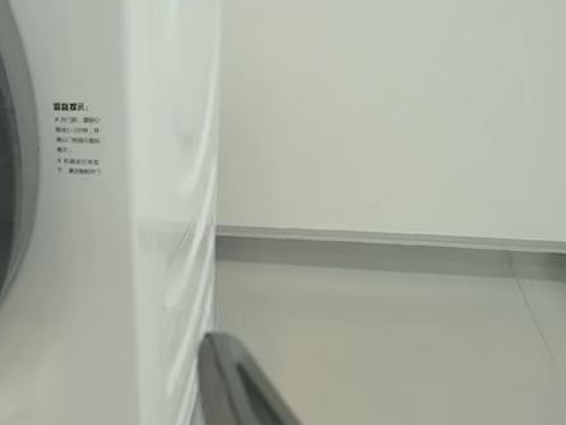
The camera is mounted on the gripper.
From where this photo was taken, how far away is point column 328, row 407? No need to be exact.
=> Approximately 882mm.
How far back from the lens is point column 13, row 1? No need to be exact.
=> Approximately 366mm.
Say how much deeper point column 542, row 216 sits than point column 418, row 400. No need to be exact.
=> Approximately 252mm.
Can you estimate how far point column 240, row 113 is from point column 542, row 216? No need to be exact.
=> Approximately 479mm.
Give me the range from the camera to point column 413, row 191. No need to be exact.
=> Approximately 1140mm.
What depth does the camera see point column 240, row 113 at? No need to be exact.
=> Approximately 1075mm.
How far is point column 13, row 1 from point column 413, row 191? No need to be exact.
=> Approximately 851mm.
